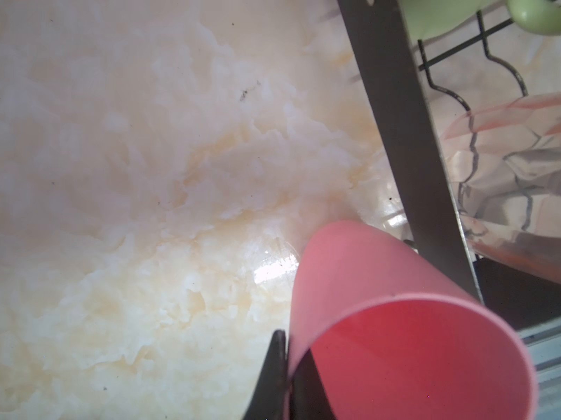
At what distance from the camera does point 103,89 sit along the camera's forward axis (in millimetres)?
157

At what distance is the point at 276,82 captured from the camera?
15.5 centimetres

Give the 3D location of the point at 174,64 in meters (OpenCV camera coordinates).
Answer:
(-0.068, -0.088, 0.154)

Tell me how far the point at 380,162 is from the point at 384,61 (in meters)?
0.07

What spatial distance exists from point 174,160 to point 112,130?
4.4cm

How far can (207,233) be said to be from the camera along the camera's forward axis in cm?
17.7

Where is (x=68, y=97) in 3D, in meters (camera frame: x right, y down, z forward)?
(-0.139, -0.069, 0.158)

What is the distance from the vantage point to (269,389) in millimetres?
65

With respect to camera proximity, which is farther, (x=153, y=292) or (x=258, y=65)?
(x=153, y=292)

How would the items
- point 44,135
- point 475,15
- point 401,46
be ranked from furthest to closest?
1. point 44,135
2. point 475,15
3. point 401,46

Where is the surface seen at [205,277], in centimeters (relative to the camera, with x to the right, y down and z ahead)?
(-5.8, 4.9, 18.4)

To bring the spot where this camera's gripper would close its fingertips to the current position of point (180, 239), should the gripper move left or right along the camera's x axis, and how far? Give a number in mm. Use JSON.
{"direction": "left", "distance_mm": 77}

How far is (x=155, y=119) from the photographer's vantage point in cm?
16.0

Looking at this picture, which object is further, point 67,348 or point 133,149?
point 67,348

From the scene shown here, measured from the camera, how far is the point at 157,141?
163 mm

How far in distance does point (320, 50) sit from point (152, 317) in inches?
8.74

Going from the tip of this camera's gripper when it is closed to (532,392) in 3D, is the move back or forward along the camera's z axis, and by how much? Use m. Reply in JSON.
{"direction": "back", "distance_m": 0.025}

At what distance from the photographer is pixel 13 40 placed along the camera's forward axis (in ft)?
0.50

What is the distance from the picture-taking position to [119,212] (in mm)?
174

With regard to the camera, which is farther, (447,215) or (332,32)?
(332,32)

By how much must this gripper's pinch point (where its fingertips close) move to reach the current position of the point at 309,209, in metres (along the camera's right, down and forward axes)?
(0.019, -0.051, 0.078)

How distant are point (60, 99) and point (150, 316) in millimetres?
158

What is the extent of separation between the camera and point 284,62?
152mm

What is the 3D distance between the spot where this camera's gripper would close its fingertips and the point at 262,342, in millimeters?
116

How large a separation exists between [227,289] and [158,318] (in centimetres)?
6.1

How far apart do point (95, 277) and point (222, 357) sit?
11.6 centimetres

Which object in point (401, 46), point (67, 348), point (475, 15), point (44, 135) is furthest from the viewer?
point (67, 348)
